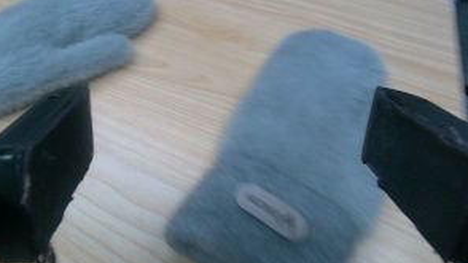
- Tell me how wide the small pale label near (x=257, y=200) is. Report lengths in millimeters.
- 15 mm wide.
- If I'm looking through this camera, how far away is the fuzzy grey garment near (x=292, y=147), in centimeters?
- I'd estimate 19.6 cm.
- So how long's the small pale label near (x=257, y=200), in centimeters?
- Maybe 3.8 cm.
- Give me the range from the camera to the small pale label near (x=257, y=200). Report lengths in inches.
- Its depth is about 6.7 in.
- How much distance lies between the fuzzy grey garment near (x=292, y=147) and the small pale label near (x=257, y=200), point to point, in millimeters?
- I get 41 mm.
